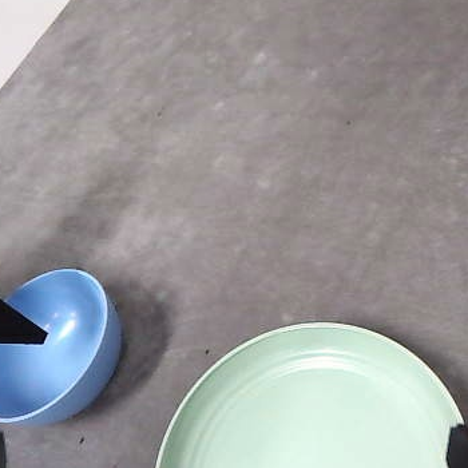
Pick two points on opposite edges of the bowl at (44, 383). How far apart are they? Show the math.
Real size ≈ 13.0 cm
Opposite edges: (0, 421), (98, 282)
Size in pixels = sqrt((98 - 0)^2 + (421 - 282)^2) = 170 px
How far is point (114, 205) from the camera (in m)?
0.622
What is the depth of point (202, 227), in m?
0.546
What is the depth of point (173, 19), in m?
0.767
